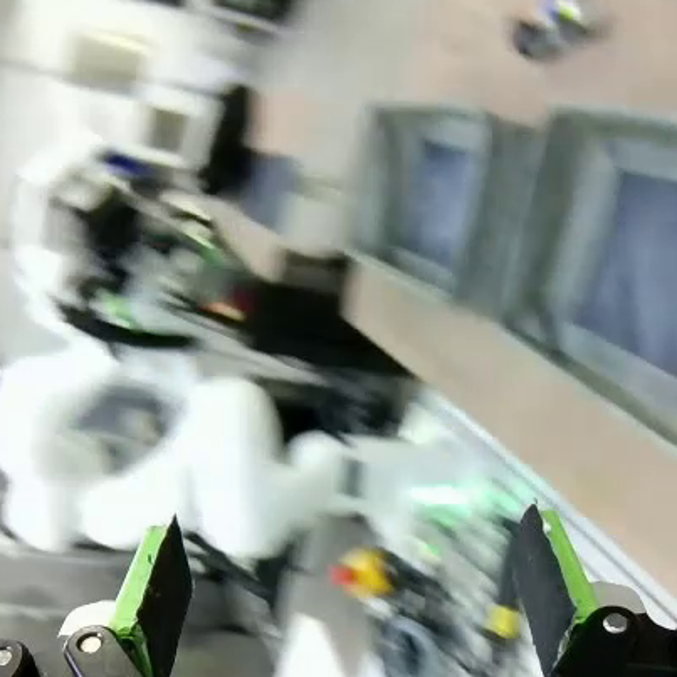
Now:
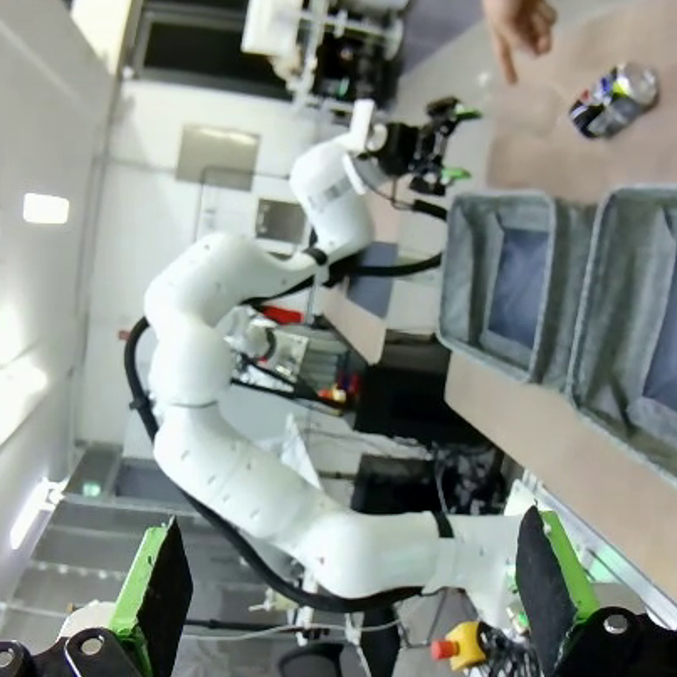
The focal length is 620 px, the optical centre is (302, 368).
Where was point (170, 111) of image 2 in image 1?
[58, 12]
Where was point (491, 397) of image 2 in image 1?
[400, 314]
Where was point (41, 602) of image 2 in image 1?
out of view
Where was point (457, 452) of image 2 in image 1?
[344, 376]
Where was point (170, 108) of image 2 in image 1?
[58, 8]
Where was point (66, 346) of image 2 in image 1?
out of view
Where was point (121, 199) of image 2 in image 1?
[9, 104]
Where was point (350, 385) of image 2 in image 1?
[240, 297]
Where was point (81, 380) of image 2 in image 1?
out of view
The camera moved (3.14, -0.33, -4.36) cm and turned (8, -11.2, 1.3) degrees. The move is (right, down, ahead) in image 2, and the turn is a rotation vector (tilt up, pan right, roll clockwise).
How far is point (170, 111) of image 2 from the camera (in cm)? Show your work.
Same point in image 1: (58, 12)
Lens distortion: too large to triangulate
Depth ≈ 524.5 cm
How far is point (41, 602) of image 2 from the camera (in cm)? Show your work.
Same point in image 1: out of view, so can't triangulate
Depth ≈ 374.2 cm
